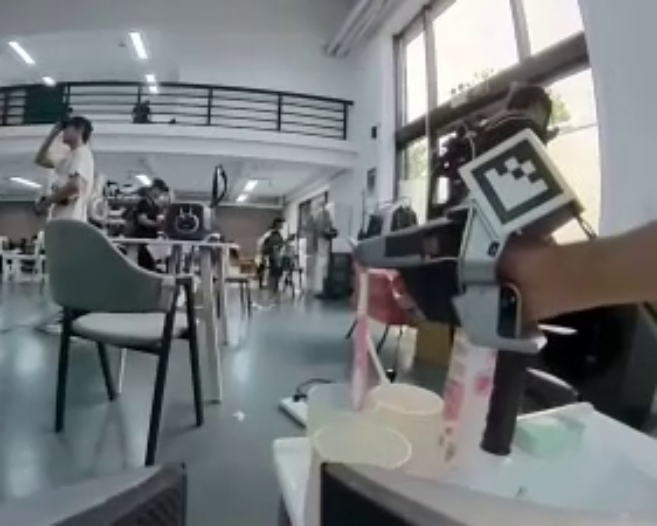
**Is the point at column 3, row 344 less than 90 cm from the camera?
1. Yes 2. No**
2

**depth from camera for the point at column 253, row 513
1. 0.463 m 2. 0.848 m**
2

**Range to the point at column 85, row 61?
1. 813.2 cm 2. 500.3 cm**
2

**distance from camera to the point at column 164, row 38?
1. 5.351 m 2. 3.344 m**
1

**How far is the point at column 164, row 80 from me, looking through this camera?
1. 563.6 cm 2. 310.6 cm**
1

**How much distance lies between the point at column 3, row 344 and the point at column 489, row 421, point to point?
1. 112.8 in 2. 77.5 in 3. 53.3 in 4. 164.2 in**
1

